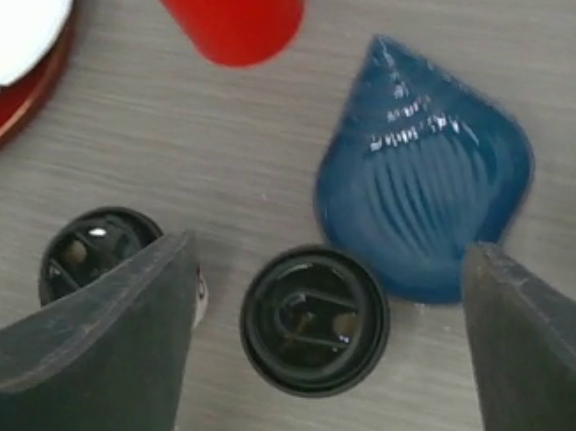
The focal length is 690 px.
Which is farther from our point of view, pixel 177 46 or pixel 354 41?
pixel 177 46

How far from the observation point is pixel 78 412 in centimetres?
8.9

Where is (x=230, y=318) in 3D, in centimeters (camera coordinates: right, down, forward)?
(-4.3, 7.8, 53.7)

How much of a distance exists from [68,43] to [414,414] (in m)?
0.437

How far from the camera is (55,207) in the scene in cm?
60.0

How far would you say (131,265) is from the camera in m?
0.126

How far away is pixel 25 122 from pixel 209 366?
27.5 cm

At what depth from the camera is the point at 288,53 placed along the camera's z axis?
585 mm

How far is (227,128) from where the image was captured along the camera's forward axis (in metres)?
0.581

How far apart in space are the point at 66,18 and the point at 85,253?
25.3 centimetres

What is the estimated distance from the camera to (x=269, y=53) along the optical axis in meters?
0.583

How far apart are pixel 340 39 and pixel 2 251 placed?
1.101ft

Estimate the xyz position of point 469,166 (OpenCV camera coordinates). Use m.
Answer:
(0.134, -0.036, 0.501)

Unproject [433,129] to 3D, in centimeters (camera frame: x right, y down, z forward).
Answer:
(11.0, -6.5, 51.2)

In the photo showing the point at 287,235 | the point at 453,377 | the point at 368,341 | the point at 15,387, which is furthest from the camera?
the point at 287,235

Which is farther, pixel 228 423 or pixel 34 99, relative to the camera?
pixel 34 99

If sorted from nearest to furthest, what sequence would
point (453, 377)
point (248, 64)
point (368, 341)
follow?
point (368, 341), point (453, 377), point (248, 64)

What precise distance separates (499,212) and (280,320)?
0.183 m

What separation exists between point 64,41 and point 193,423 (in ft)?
1.143

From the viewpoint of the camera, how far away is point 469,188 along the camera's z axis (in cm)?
49.9

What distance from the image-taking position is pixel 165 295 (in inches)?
5.06

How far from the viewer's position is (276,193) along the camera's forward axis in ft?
1.820

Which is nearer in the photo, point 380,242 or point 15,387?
point 15,387
